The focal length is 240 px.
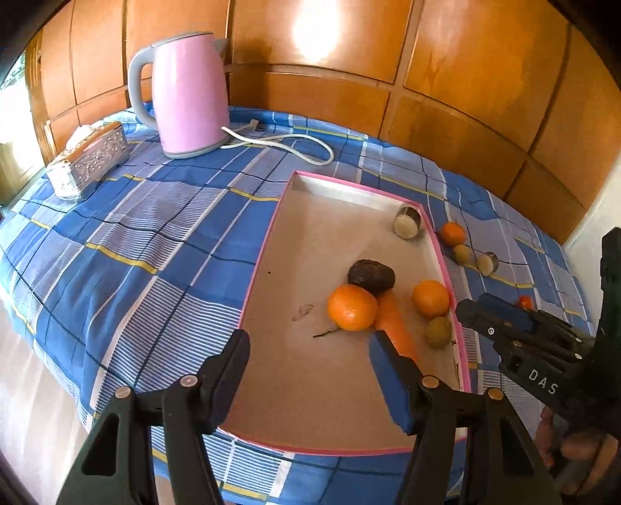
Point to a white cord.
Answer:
[283,146]

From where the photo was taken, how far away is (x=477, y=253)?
0.308 meters

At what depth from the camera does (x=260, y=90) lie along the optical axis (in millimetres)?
418

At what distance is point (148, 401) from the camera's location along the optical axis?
62mm

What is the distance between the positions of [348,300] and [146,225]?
0.832ft

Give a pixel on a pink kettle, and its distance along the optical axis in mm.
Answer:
(186, 97), 277 mm

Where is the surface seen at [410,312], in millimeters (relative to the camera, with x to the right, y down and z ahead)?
(101, 41, 217)

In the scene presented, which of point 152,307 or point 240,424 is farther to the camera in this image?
point 152,307

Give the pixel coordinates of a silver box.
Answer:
(87, 163)

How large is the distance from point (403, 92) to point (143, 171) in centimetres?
53.6

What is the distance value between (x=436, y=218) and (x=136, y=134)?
747 mm

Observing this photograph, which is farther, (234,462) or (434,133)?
(434,133)

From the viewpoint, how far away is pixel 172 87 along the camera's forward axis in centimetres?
25.4

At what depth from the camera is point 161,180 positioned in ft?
1.014

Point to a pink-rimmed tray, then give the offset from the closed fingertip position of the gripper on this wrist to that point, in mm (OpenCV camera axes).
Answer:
(268, 249), offset (-37, -55, 89)

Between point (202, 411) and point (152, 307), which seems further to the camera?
point (152, 307)

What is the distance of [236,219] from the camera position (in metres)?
0.269

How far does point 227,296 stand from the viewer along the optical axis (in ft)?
0.677

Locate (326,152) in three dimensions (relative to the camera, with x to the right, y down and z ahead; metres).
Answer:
(0.034, -0.218, 0.400)

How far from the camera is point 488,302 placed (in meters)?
0.161

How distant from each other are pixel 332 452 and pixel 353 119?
1.833 feet
